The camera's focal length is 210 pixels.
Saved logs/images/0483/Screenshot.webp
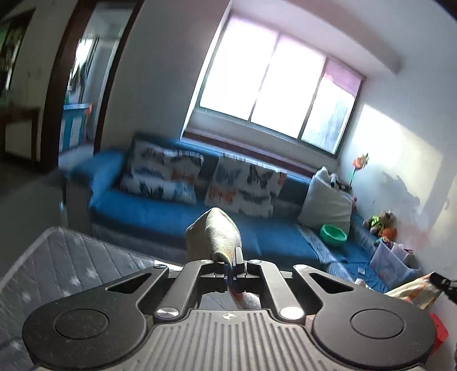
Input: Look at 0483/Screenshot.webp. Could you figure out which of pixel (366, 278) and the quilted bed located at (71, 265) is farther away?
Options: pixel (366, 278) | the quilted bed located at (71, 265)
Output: pixel (366, 278)
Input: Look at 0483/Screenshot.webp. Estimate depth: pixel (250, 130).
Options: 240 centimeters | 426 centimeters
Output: 240 centimeters
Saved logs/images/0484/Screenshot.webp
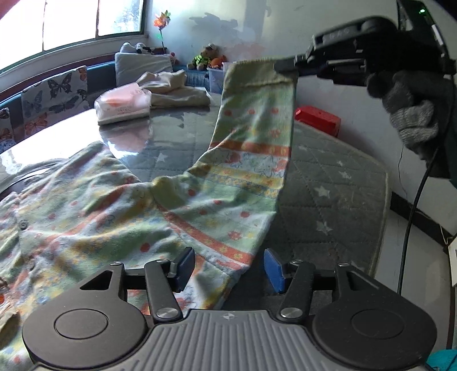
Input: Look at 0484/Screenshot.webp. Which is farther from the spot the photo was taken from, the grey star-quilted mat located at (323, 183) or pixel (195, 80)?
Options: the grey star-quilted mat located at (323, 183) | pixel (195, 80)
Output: pixel (195, 80)
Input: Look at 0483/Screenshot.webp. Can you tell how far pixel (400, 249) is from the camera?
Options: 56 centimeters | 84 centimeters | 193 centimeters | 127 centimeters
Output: 127 centimeters
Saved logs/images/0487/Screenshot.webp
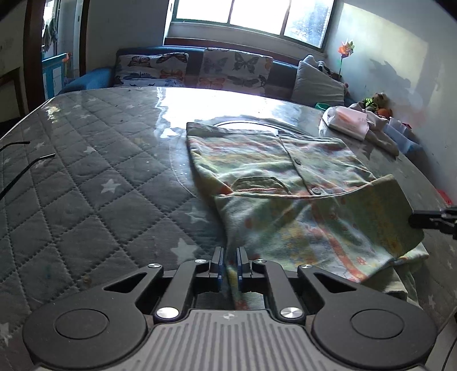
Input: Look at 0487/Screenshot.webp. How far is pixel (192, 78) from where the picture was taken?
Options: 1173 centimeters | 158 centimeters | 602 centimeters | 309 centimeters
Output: 158 centimeters
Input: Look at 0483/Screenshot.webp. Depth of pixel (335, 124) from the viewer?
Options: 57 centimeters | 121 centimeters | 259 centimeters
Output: 259 centimeters
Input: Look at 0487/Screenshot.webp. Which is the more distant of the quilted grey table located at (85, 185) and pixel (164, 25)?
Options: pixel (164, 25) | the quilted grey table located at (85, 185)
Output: pixel (164, 25)
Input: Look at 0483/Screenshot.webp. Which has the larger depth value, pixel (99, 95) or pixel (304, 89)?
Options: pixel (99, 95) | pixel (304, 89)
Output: pixel (99, 95)
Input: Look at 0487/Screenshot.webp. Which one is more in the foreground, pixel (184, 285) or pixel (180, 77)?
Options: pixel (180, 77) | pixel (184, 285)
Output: pixel (184, 285)
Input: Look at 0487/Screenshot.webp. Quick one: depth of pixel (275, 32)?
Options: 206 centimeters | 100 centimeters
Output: 206 centimeters
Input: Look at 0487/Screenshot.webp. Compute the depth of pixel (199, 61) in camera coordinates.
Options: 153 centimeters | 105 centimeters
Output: 153 centimeters
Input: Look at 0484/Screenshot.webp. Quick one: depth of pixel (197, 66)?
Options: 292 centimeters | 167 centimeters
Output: 167 centimeters
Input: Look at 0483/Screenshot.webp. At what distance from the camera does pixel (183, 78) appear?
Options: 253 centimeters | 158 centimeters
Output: 158 centimeters
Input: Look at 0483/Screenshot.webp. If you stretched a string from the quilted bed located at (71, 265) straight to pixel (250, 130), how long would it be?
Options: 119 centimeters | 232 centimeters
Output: 232 centimeters
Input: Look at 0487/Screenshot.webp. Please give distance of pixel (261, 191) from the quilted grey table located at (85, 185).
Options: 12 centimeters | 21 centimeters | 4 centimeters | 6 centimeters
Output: 21 centimeters
